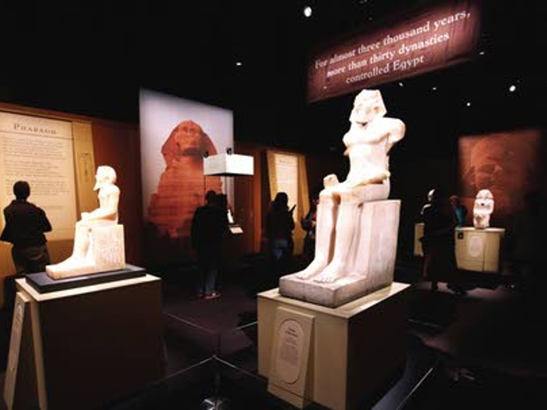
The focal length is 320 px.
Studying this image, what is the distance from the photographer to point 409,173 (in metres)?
7.69

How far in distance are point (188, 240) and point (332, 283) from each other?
4272mm

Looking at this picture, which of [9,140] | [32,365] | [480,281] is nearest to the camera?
[32,365]

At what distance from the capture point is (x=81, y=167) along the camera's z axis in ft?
16.4

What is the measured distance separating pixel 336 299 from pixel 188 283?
151 inches

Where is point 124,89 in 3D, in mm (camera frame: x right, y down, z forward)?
(-2472, -1925, 5467)

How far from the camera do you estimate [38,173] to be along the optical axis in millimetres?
4624

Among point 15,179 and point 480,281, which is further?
point 480,281

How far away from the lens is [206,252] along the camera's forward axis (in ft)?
14.5

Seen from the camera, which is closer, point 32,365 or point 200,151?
point 32,365

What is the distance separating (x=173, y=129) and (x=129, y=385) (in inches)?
167

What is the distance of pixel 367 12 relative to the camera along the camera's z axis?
3725 millimetres

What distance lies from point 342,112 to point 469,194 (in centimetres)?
322

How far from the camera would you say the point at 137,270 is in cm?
269

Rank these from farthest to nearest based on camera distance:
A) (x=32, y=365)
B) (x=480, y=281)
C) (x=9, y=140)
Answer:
(x=480, y=281)
(x=9, y=140)
(x=32, y=365)

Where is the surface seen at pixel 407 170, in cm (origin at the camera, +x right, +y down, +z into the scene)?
(331, -84, 770)

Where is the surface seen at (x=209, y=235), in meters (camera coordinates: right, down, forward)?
(-0.86, 0.42, 4.38)

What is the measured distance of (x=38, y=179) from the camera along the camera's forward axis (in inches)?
182

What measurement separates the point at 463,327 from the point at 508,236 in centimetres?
352

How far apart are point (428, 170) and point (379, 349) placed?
6.18m

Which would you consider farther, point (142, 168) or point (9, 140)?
point (142, 168)

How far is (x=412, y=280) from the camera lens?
5.43 m

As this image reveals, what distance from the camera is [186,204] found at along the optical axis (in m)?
5.89
